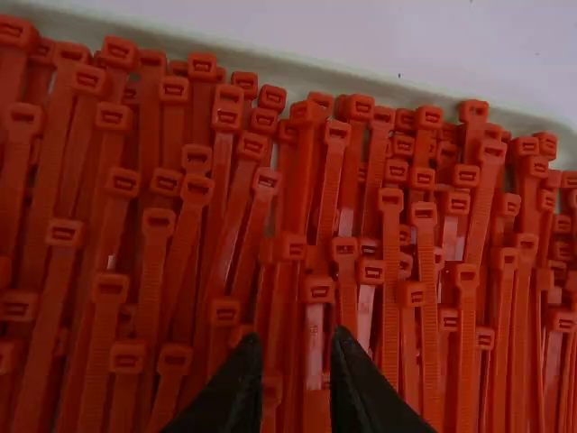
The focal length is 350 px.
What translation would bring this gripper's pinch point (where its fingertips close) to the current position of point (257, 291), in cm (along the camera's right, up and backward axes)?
(-1.3, 1.2, -1.7)

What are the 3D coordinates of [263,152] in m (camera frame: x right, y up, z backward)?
(-0.011, 0.022, -0.114)

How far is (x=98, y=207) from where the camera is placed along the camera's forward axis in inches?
4.04

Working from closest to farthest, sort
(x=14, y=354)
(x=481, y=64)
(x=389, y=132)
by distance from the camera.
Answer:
1. (x=14, y=354)
2. (x=389, y=132)
3. (x=481, y=64)

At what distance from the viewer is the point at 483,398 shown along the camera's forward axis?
0.13 meters

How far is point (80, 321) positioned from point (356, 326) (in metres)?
0.08

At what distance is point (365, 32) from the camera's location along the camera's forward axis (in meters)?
0.14

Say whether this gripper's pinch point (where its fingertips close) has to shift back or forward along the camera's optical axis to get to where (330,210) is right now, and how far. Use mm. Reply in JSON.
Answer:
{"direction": "forward", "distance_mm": 24}

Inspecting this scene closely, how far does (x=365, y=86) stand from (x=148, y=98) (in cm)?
7.5

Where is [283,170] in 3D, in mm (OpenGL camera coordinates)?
(-4, 16, -119)

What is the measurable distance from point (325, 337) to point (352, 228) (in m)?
0.04

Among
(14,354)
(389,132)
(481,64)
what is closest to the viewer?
(14,354)

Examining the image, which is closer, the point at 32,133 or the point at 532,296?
the point at 32,133

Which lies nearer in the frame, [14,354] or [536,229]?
[14,354]

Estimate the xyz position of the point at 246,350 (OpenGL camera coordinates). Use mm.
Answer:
(-12, -32, -86)

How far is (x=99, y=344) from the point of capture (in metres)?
0.10

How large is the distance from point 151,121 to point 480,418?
15.2 centimetres

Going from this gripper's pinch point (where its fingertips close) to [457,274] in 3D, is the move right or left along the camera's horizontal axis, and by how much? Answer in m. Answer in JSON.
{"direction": "right", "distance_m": 0.055}

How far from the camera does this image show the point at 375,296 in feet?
0.39

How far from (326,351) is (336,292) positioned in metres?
0.02

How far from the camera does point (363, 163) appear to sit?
0.414ft

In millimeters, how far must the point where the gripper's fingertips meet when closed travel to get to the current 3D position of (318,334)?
17

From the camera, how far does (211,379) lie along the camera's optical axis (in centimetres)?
6.6

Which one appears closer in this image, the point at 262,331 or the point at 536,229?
the point at 262,331

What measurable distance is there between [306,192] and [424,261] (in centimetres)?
4.7

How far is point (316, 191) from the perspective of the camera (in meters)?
0.12

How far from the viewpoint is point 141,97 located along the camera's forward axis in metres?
0.11
